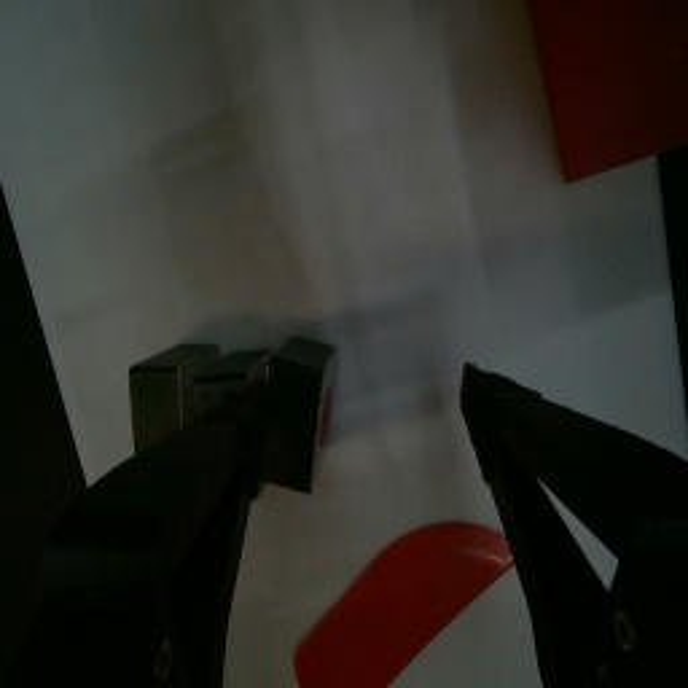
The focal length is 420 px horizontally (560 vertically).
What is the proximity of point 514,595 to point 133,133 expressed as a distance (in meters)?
0.24

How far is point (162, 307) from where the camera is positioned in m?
0.20

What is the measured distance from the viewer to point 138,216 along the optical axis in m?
0.19

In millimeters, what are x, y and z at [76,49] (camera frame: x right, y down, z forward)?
(-121, -99, 187)

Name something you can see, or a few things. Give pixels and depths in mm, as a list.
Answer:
- sushi roll [224, 369]: 169 mm

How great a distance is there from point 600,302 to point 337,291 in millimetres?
110

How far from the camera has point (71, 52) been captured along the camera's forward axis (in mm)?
187

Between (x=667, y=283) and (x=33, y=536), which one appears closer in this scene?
(x=667, y=283)

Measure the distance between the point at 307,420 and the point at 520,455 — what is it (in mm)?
79

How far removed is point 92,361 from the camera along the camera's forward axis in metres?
0.21

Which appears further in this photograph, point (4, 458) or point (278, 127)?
point (4, 458)

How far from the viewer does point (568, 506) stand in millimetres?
89

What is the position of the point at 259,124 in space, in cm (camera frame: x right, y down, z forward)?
(-3.8, -7.1, 18.1)

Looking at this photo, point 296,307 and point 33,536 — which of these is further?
point 33,536

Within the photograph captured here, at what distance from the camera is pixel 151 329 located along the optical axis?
199 mm

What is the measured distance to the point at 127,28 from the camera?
0.18 metres

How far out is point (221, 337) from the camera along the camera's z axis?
19.5 cm

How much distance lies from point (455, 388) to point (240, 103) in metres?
0.13
